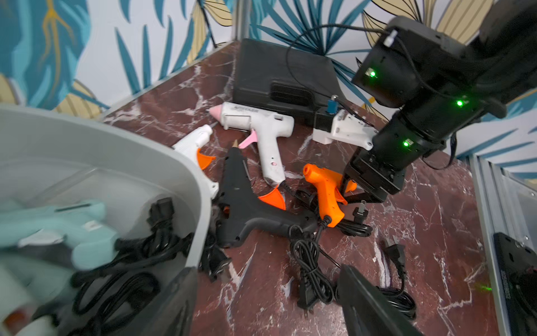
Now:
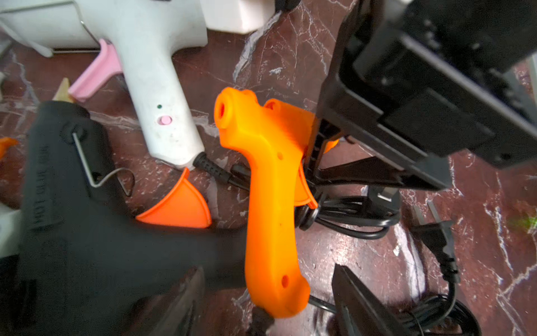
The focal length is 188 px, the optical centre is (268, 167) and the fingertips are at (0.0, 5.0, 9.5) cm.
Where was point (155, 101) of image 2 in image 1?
[271, 156]
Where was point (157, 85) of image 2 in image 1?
[272, 150]
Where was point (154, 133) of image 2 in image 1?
[269, 168]
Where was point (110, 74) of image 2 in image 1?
[252, 142]
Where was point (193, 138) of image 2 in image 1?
[283, 173]
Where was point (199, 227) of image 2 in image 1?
[282, 209]
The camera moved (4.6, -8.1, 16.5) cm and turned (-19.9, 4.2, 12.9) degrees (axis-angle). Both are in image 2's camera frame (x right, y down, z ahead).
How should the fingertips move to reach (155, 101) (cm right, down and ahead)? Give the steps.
In image 1: (271, 156)
Lens distortion: small
Corrected for the turn = (271, 156) rotated by (19.9, -4.2, -12.9) degrees = (246, 88)
Shift in x = 246 − 155 = 91 px
Pixels from centre = 246 − 268 = -22 px
Depth = (focal length × move right − pixels from centre × move ahead) / shift = (188 × 4.6 − (-22) × 16.5) / 91 = (864.8 − (-363)) / 91 = 1227.8 / 91 = 13.5 cm
Right of the camera ≈ -8.1 cm
Down from the camera ≈ -4.4 cm
Offset = (right, down, depth) − fingertips = (-8.1, -4.4, 13.5) − (0.0, 5.0, 9.5) = (-8.1, -9.4, 4.0) cm
Is that point where the fingertips would close? no
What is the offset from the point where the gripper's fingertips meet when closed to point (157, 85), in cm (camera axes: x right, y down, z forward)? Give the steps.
In image 1: (272, 150)
Lens distortion: small
Corrected for the turn = (272, 150) rotated by (19.9, -4.2, -12.9) degrees = (246, 81)
Shift in x = 246 − 157 = 89 px
Pixels from centre = 246 − 268 = -22 px
Depth = (focal length × move right − pixels from centre × move ahead) / shift = (188 × 4.6 − (-22) × 16.5) / 89 = (864.8 − (-363)) / 89 = 1227.8 / 89 = 13.8 cm
Right of the camera ≈ -8.1 cm
Down from the camera ≈ -5.6 cm
Offset = (right, down, depth) − fingertips = (-8.1, -5.6, 13.8) − (0.0, 5.0, 9.5) = (-8.1, -10.6, 4.3) cm
Is that point where the fingertips would close? no
